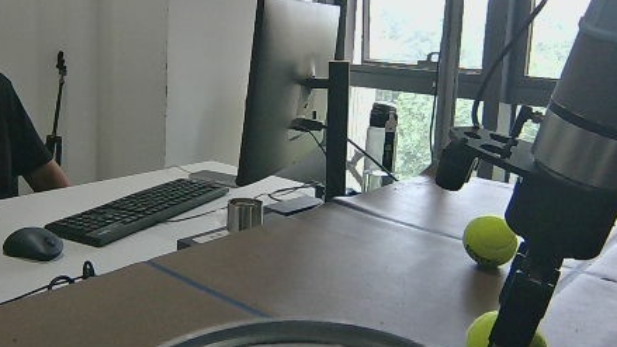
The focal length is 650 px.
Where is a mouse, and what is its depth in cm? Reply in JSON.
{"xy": [28, 242], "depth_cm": 109.9}
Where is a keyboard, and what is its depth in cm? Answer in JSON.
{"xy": [113, 221], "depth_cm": 124.9}
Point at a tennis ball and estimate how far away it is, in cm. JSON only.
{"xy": [491, 242], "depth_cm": 83.3}
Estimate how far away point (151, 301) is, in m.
0.712
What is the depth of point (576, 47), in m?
0.433
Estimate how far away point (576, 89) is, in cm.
42.9
